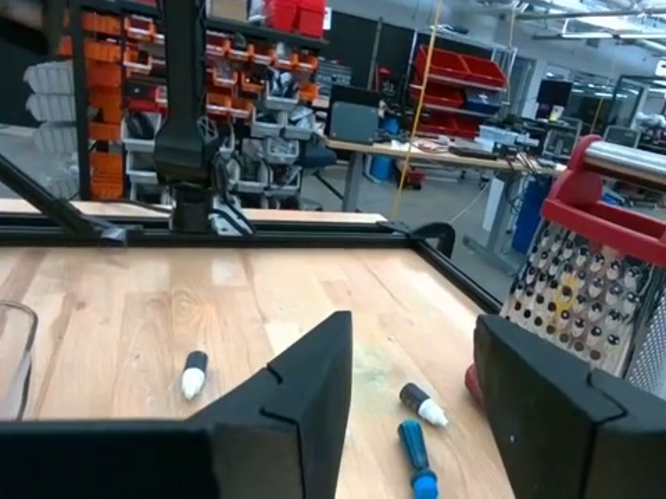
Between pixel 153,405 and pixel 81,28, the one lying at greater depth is pixel 81,28.
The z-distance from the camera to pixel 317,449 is 0.2 ft.
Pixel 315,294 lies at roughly 1.9 ft from the camera.
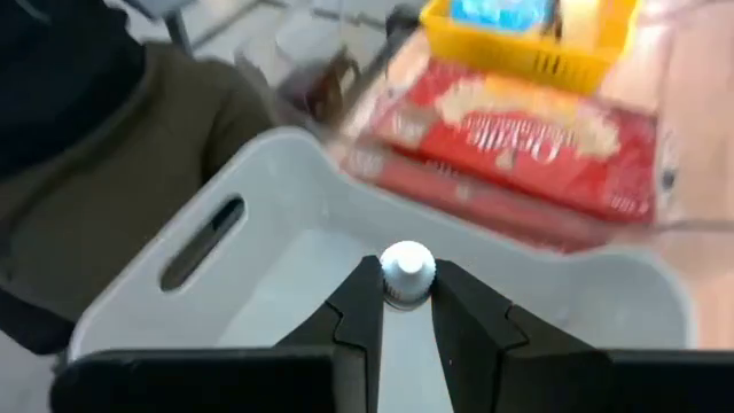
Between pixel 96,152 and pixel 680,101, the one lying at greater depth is pixel 96,152.
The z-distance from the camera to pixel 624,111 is 0.8 ft.
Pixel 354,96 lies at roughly 1.1 ft from the camera.
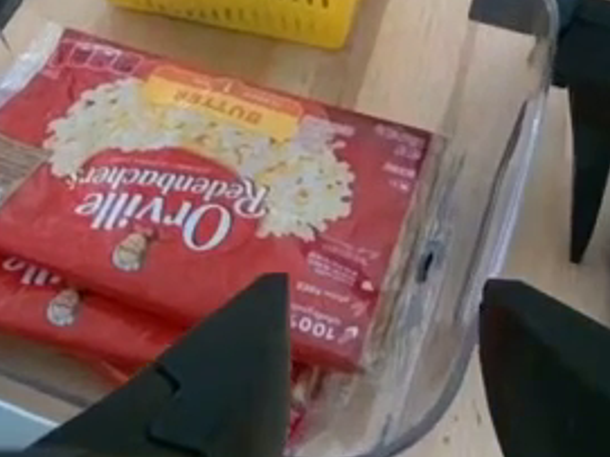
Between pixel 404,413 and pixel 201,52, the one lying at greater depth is pixel 201,52.
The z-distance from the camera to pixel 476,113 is 1.1 ft.
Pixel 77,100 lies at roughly 0.9 ft from the camera.
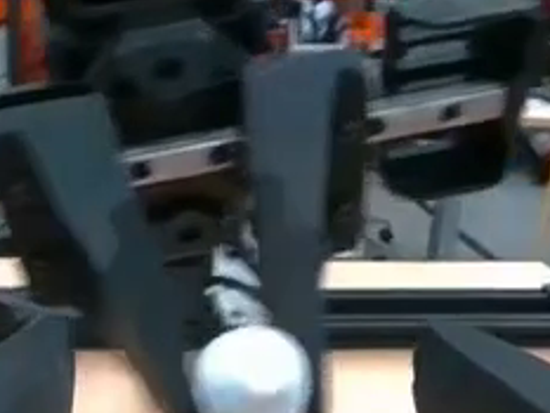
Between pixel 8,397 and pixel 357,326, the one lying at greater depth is pixel 357,326.
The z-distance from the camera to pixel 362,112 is 0.6 ft.
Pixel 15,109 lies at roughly 0.5 ft from the camera.
